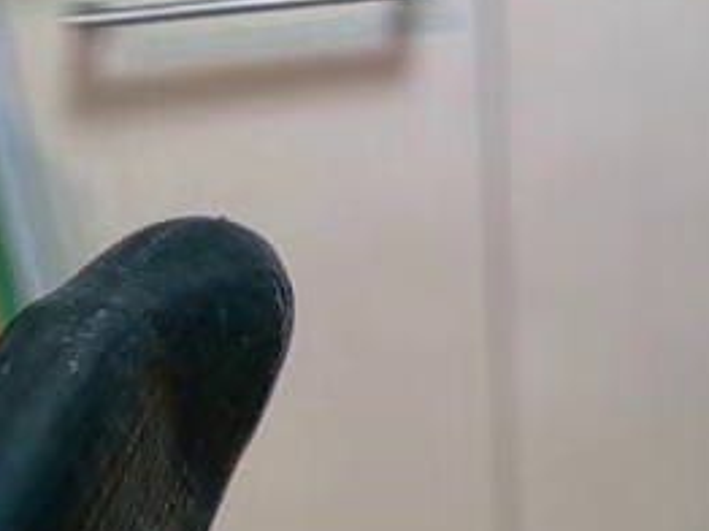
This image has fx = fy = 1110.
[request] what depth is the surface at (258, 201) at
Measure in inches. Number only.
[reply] 26.9
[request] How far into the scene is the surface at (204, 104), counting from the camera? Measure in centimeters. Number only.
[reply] 64.7
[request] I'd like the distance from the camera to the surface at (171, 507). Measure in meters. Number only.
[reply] 0.085
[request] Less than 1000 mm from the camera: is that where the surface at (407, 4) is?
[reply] yes
